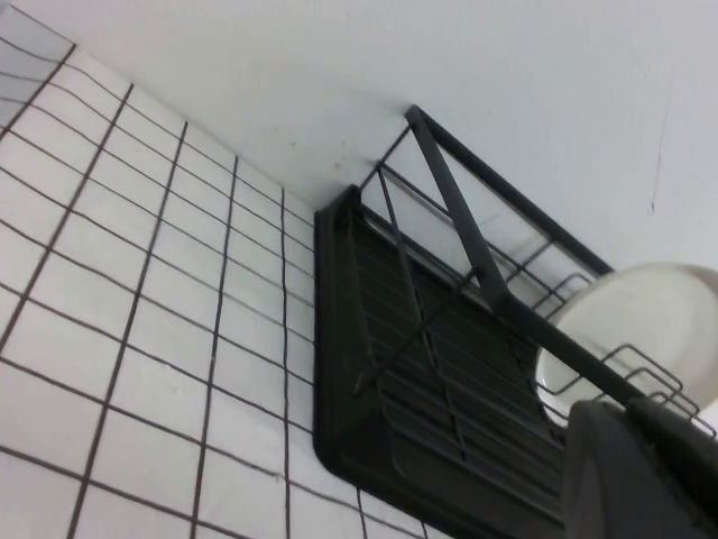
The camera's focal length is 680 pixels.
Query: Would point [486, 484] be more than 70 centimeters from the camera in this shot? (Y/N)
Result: N
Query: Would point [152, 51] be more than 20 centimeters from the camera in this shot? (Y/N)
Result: Y
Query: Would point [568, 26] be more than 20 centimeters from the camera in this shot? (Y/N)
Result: Y
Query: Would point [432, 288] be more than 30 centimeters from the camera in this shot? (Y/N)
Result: Y
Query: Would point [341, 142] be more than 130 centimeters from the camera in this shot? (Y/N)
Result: N
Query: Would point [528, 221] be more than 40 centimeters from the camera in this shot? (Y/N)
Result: Y
